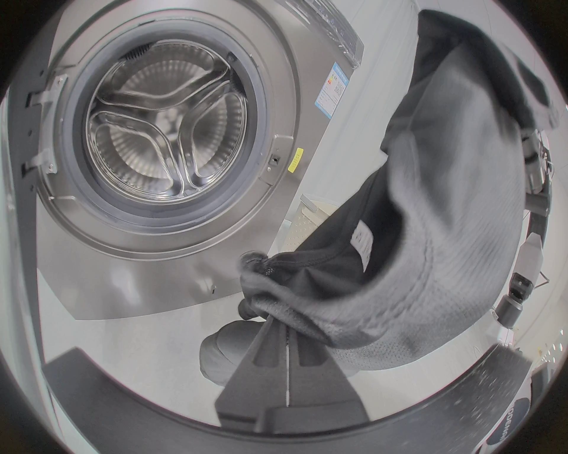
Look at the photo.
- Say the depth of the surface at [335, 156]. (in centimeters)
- 101.4 cm.
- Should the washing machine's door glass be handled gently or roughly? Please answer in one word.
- Gently
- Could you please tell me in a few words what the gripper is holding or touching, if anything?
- A dark grey garment
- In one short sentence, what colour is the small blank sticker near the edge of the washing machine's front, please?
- The small sticker is yellow.
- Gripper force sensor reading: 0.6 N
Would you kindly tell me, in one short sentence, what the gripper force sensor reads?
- The gripper force sensor reads 0.6 N.
